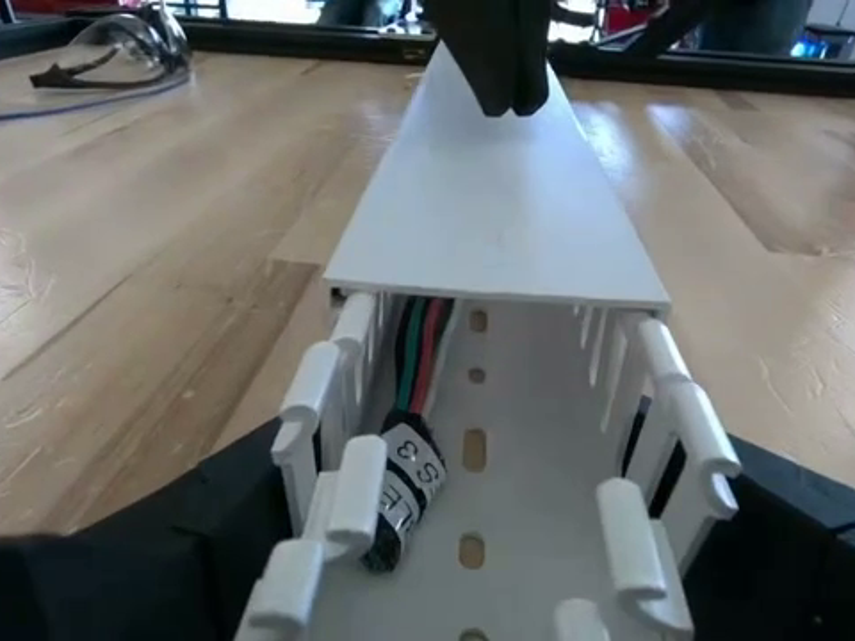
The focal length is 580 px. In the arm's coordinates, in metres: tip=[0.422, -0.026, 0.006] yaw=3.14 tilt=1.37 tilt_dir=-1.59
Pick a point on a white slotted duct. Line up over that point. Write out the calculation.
White slotted duct: at (478, 444)
Where the gripper would land: (483, 427)
Offset right in the picture ≈ 0.001 m
Offset up in the picture ≈ 0.009 m (measured in the arm's xy plane; from this camera angle, the point appears below the landing spot)
Picture right, in the arm's axes = (cos(yaw), sin(yaw)) = (cos(3.14), sin(3.14)) = (-1.000, 0.002)
Picture up, in the arm's axes = (-sin(yaw), cos(yaw)) = (-0.002, -1.000)
Move = offset right × picture right + offset up × picture up = 0.001 × (-1.000, 0.002) + 0.009 × (-0.002, -1.000) = (-0.001, -0.009) m
Goal = tip + move = (0.422, -0.026) + (-0.001, -0.009) = (0.421, -0.035) m
Distance to move = √((-0.001)² + (-0.009)²) = 0.009 m
Already lined up (within 0.02 m)? 0.009 < 0.02, so yes
